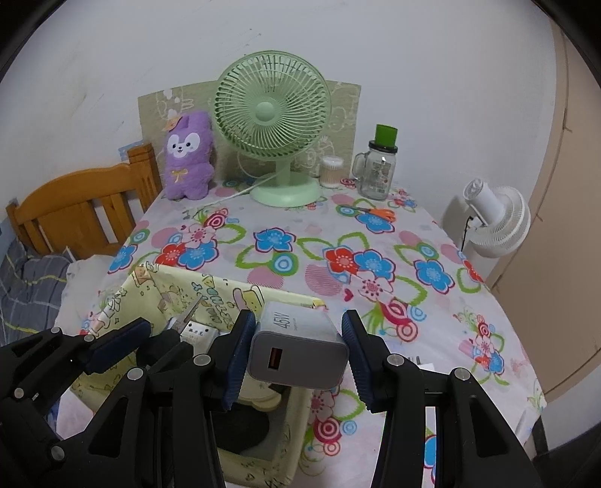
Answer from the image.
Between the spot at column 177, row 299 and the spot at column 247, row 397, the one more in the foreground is the spot at column 247, row 397.
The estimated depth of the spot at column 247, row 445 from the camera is 6.1 inches.
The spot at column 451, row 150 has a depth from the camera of 23.6 inches.
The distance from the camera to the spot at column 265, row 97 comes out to 12.2 inches.
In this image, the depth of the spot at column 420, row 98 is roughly 19.1 inches.
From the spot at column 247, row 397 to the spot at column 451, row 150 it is 33.7 inches.
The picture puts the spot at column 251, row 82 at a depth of 11.8 inches.
